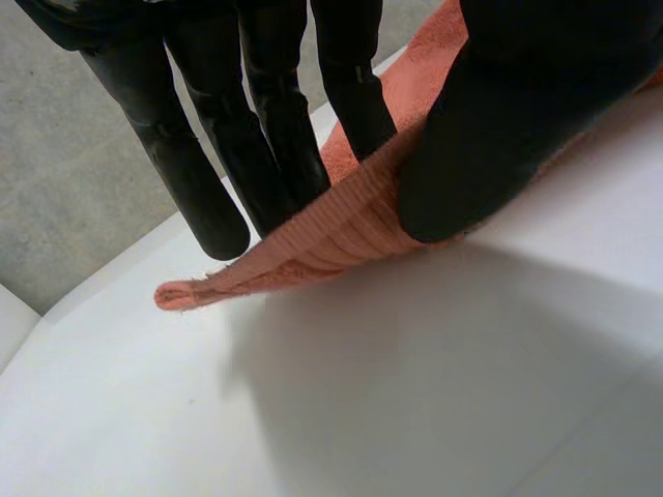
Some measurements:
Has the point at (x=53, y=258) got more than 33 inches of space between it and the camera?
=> No.
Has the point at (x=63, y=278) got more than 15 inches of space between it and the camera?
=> Yes.
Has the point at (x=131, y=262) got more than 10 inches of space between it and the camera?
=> Yes.
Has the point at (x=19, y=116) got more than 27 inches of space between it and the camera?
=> No.
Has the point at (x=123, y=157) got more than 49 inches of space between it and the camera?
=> No.
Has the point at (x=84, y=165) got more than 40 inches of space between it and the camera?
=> No.
